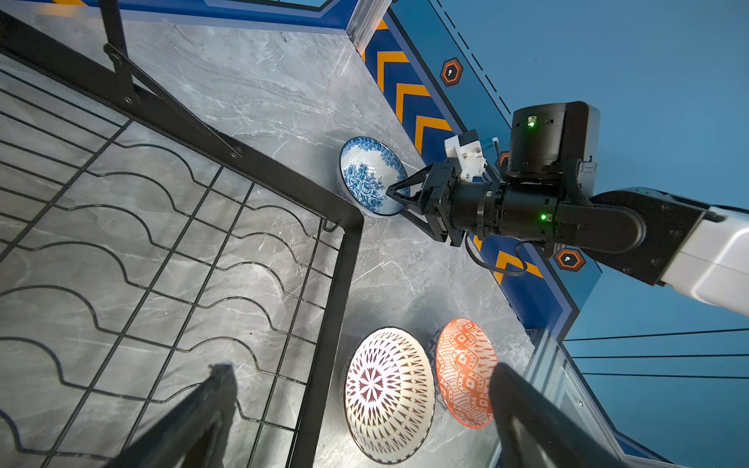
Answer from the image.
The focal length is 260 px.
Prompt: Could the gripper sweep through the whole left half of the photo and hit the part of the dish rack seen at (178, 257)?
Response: yes

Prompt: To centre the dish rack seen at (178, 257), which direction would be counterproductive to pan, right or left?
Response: right

